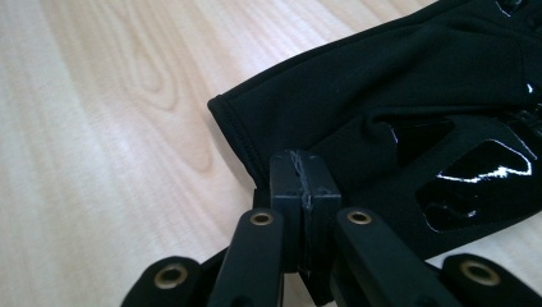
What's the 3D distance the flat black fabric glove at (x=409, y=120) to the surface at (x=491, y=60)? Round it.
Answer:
Around 5 centimetres, point to point.
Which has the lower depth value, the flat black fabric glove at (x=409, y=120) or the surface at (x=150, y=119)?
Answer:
The flat black fabric glove at (x=409, y=120) is nearer the lens.
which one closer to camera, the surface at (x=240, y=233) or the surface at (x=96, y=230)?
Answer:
The surface at (x=240, y=233) is the nearer one.
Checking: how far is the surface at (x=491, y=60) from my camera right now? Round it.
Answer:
Close to 12 centimetres.
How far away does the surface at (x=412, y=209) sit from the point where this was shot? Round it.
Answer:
It's roughly 9 centimetres from the lens.
